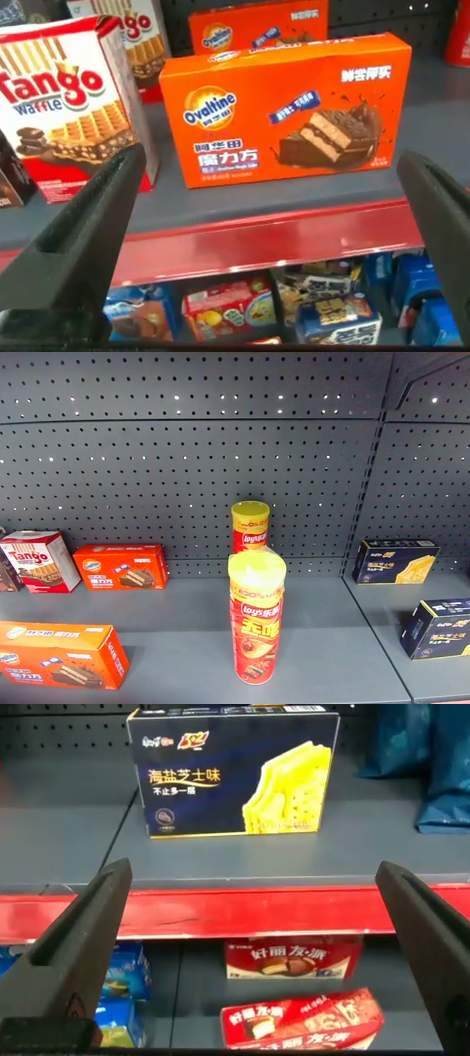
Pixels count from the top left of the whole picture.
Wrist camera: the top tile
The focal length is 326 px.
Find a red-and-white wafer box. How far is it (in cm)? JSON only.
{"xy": [51, 103], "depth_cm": 22.1}
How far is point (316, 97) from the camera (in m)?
0.236
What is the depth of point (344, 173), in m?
0.275
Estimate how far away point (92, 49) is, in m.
0.202
